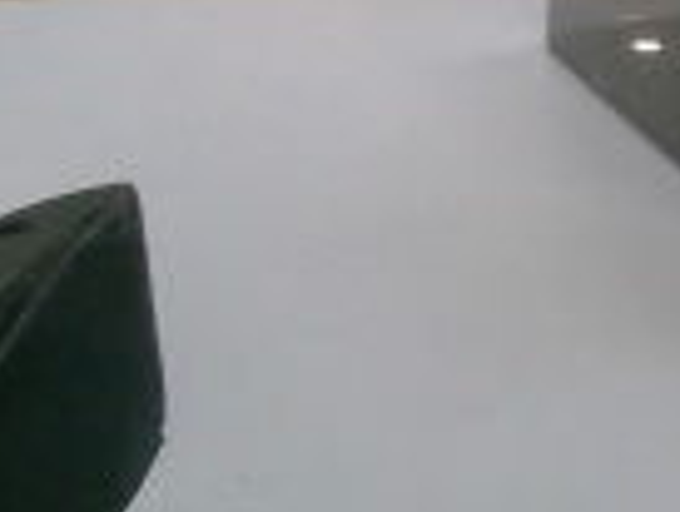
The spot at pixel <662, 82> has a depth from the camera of 30 cm.
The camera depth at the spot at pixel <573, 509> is 19 cm.
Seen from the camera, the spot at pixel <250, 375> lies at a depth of 23 cm.
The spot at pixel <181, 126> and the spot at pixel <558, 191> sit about 11 cm from each other.
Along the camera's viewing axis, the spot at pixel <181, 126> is 33 cm out.
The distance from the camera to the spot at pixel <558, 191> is 29 cm.
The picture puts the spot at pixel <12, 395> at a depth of 8 cm.
